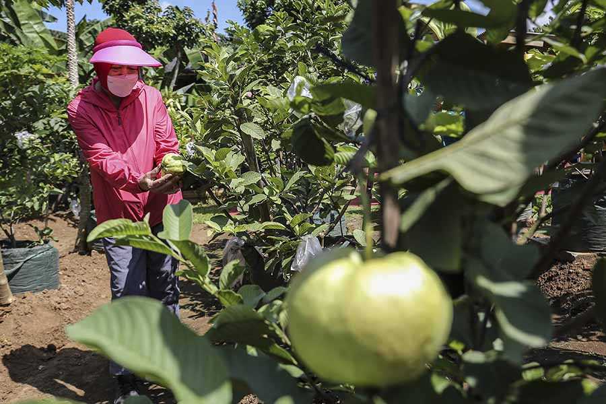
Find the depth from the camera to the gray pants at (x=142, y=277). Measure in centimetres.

It's 302 cm away.

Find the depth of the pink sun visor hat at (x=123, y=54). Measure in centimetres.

It's 281 cm away.

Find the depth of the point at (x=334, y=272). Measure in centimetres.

It's 129 cm away.

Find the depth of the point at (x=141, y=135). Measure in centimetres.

It's 295 cm away.

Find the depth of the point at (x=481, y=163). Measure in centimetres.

It's 131 cm away.

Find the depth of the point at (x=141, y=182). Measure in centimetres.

It's 276 cm away.

